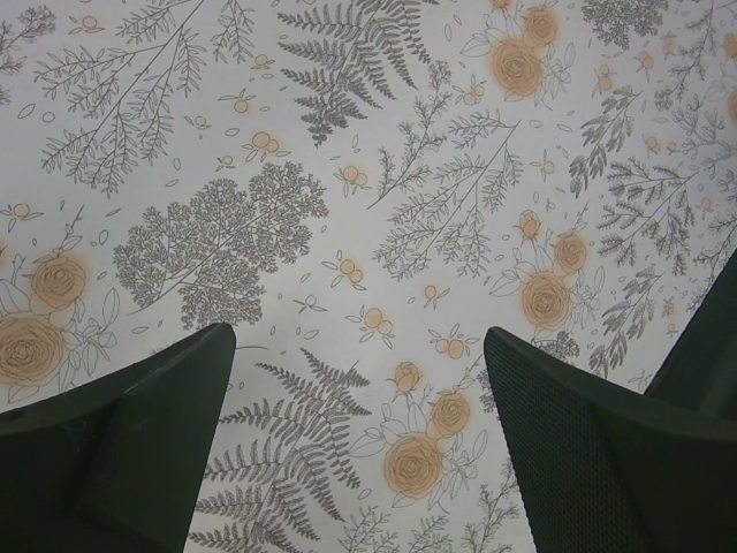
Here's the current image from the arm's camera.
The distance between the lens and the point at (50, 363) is 24.6 cm.
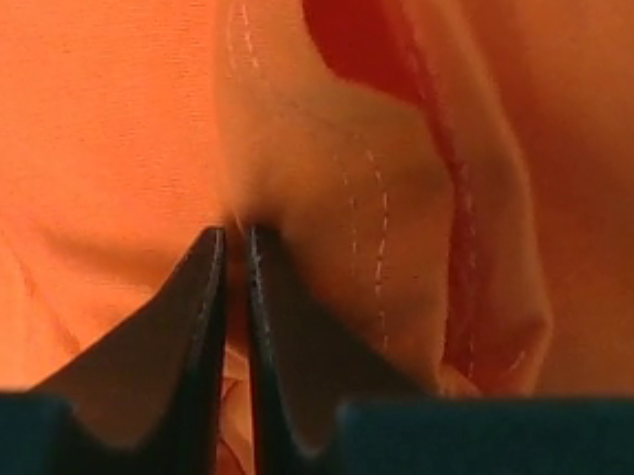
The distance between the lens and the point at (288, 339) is 9.7 cm.
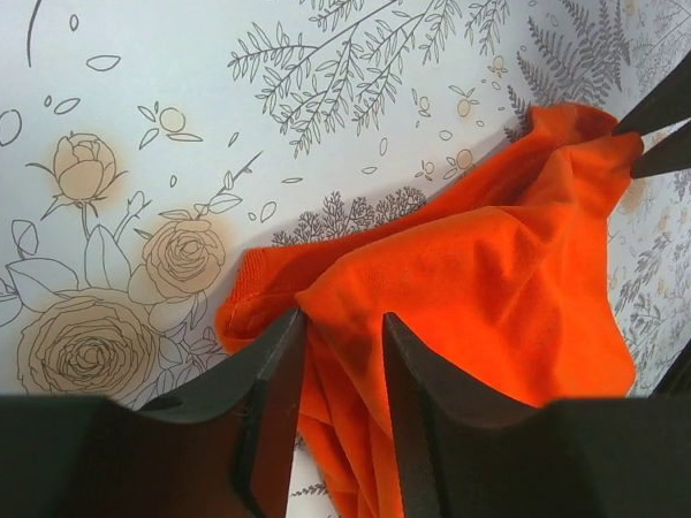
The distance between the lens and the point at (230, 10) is 14.5 cm.
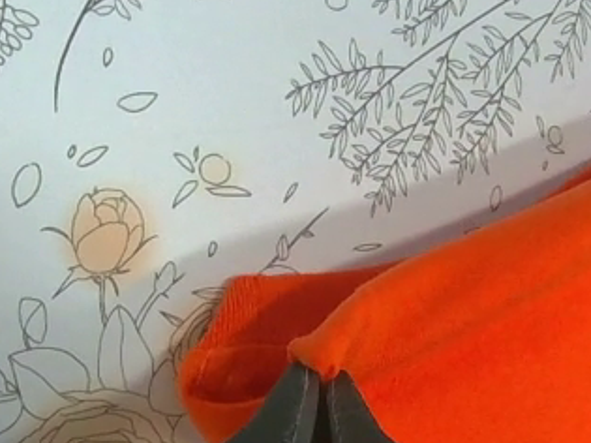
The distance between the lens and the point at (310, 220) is 18.9 cm.
